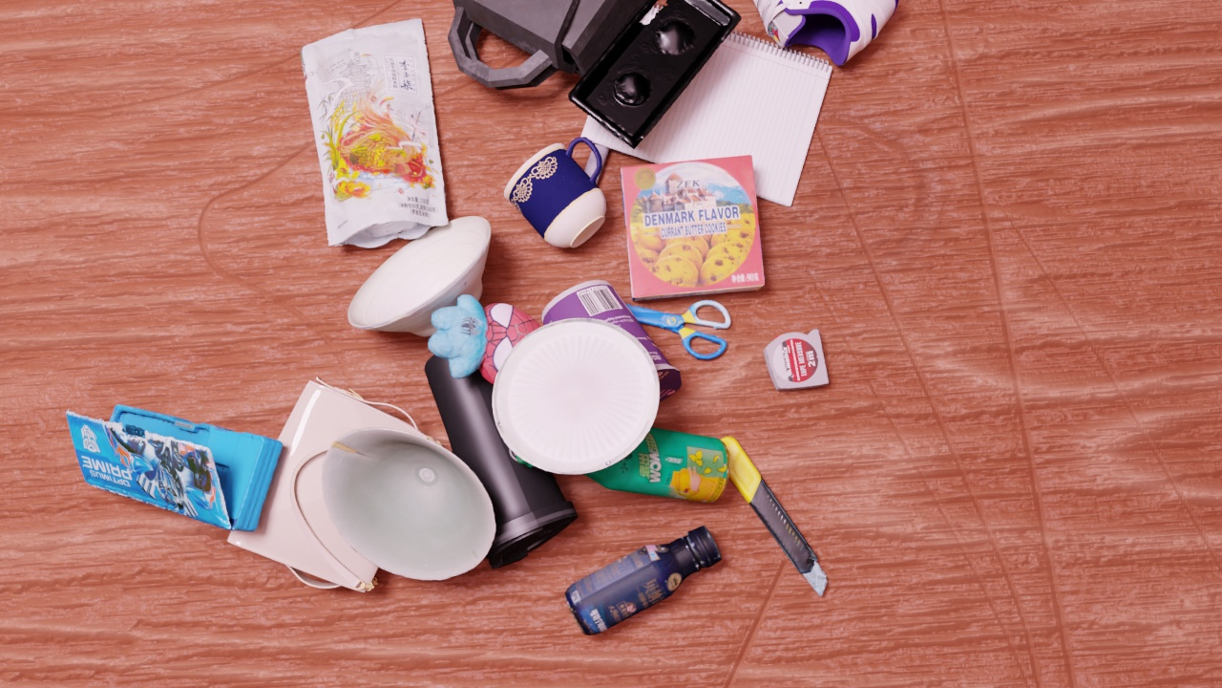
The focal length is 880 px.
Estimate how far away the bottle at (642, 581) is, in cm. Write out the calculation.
Opposite edges: (573, 614), (714, 539)
Real size ~ 16.1 cm
Size in pixels = sqrt((714 - 573)**2 + (614 - 539)**2) = 160 px
Distance from the camera = focal length * real size / size in pixels = 880 * 16.1 / 160 = 88.6 cm
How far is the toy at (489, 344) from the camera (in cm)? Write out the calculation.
Opposite edges: (511, 304), (452, 377)
Real size ~ 9.2 cm
Size in pixels = sqrt((511 - 452)**2 + (377 - 304)**2) = 94 px
Distance from the camera = focal length * real size / size in pixels = 880 * 9.2 / 94 = 86.1 cm
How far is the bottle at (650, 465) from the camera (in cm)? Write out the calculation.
Opposite edges: (589, 474), (722, 493)
Real size ~ 13.3 cm
Size in pixels = sqrt((722 - 589)**2 + (493 - 474)**2) = 134 px
Distance from the camera = focal length * real size / size in pixels = 880 * 13.3 / 134 = 87.3 cm
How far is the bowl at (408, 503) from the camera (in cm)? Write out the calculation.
Opposite edges: (324, 501), (491, 502)
Real size ~ 16.0 cm
Size in pixels = sqrt((491 - 324)**2 + (502 - 501)**2) = 167 px
Distance from the camera = focal length * real size / size in pixels = 880 * 16.0 / 167 = 84.3 cm
